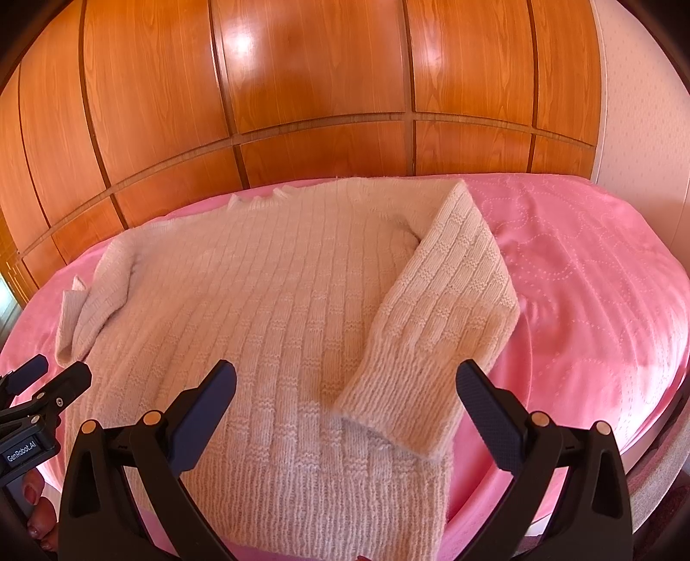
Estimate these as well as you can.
what is distance of point x=391, y=480 to the camera
Tell me briefly.
Maybe 12.2 cm.
Is point x=247, y=414 nearer to the camera than point x=422, y=167, or the other way round? Tell me briefly.
point x=247, y=414
Quick check: how far is point x=547, y=381 from point x=247, y=414? Tell me briefly.
22.7 cm
how far away is point x=378, y=291 from the camera in this shot
Tell me briefly.
25.1 cm or so.
Relative to the camera, is point x=374, y=489 farther off than point x=322, y=166? Write 1 for yes and 0 for no.
0
What's the camera's distance to point x=547, y=381? Tell me briefly.
Maybe 15.5 cm.
need distance point x=378, y=291 to point x=391, y=480
Answer in a sentence.
I get 16.8 cm.
